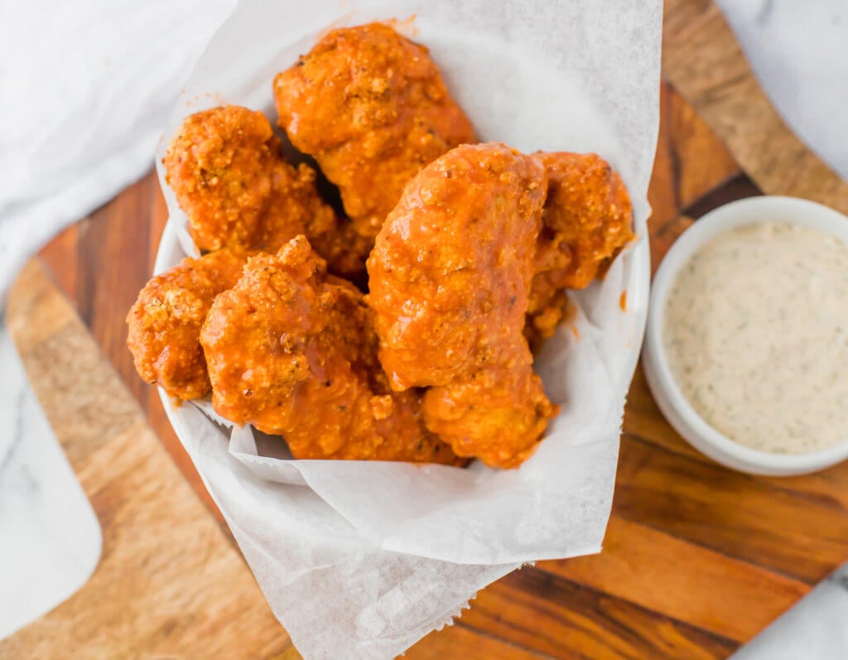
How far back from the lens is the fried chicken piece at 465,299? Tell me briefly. Around 0.367 m.
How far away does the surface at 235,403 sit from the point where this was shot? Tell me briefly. 0.364 m, roughly.
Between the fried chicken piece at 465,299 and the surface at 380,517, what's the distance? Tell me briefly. Approximately 0.078 m.
